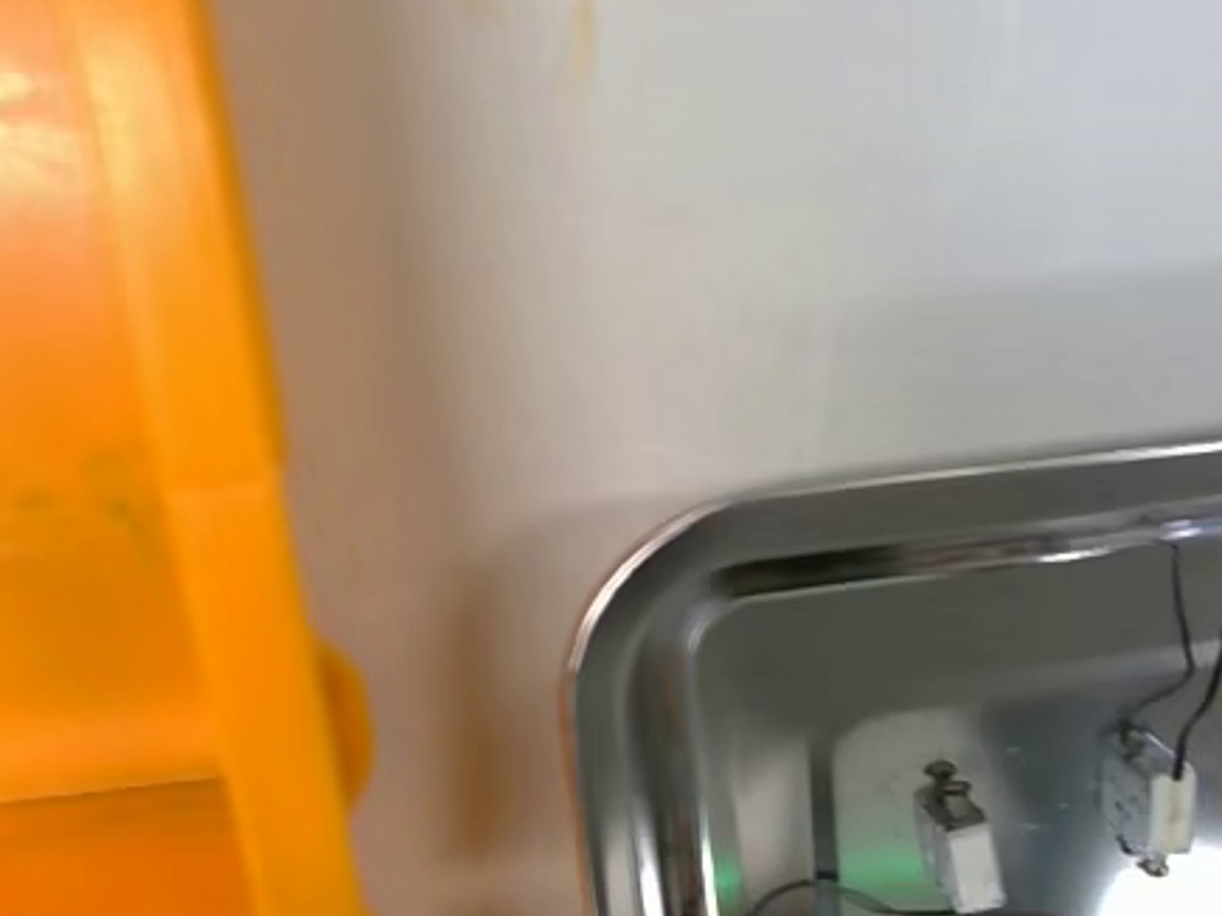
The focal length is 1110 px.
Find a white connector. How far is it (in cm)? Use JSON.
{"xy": [1139, 790], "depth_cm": 24.7}
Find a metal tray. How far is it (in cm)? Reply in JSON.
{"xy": [726, 709], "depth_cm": 23.6}
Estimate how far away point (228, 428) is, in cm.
14.7
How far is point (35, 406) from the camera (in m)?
0.210
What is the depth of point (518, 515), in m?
0.224
